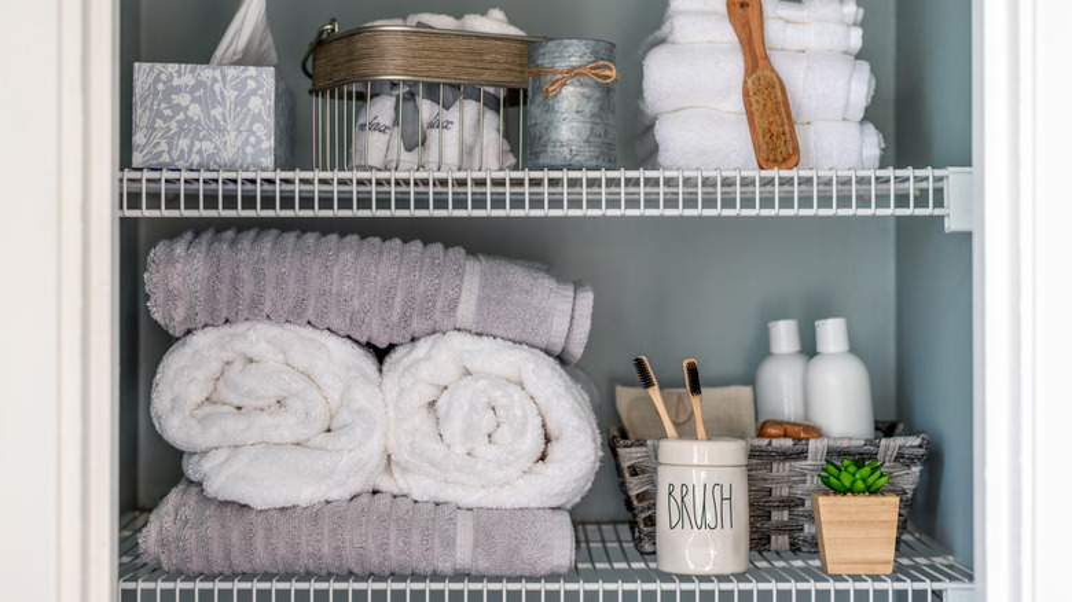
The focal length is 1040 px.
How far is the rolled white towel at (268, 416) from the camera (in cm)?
101.3
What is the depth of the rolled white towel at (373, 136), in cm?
106.3
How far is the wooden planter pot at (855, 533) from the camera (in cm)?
98.9
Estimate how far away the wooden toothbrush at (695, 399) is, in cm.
101.6
